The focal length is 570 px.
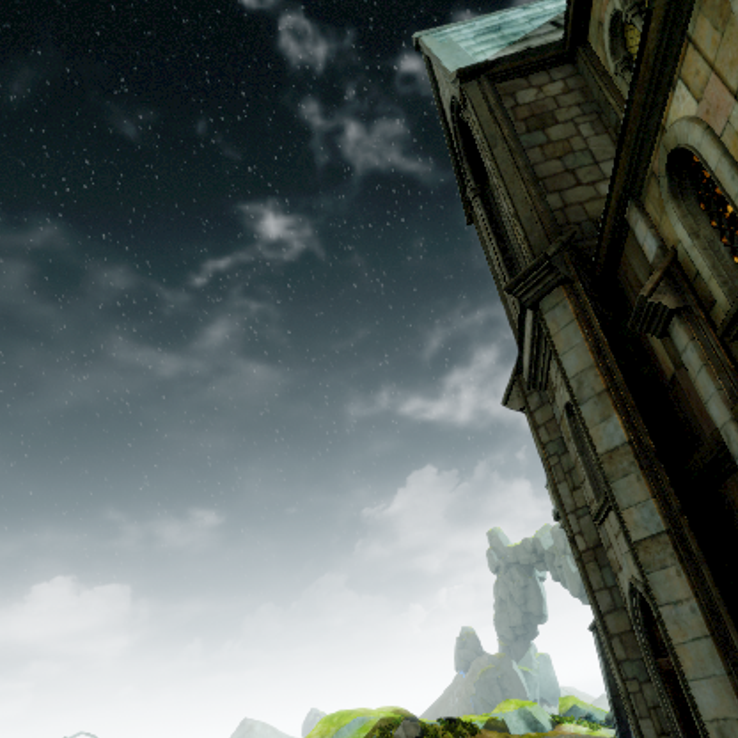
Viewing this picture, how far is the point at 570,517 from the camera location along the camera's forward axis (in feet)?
35.5

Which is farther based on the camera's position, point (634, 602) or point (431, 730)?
point (431, 730)

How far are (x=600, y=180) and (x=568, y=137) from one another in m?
1.28

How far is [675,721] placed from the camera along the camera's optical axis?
8.20 meters

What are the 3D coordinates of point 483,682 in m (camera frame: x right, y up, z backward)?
(14.50, -39.20, -69.04)

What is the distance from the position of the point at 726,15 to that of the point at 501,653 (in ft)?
265

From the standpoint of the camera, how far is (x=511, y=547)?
253 ft

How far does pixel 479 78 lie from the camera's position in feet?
39.5

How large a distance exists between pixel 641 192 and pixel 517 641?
79650 mm

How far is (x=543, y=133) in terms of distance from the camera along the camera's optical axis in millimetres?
11086

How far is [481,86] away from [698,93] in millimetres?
7073

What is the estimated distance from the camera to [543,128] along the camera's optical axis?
11160 millimetres

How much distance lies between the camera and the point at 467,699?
71719 millimetres

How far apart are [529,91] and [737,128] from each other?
743 centimetres

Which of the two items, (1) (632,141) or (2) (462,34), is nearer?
(1) (632,141)

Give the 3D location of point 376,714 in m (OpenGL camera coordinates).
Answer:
(0.42, -15.14, -24.34)

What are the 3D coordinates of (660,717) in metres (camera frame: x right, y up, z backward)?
(4.71, -5.61, -8.74)

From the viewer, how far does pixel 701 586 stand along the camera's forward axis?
6380 mm

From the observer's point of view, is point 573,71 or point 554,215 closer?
point 554,215

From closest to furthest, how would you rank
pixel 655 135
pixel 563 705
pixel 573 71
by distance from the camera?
pixel 655 135 < pixel 573 71 < pixel 563 705

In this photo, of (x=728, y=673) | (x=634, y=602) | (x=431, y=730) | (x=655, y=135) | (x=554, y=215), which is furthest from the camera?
(x=431, y=730)

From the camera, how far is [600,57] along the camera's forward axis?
10.9 m

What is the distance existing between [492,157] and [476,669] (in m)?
79.2
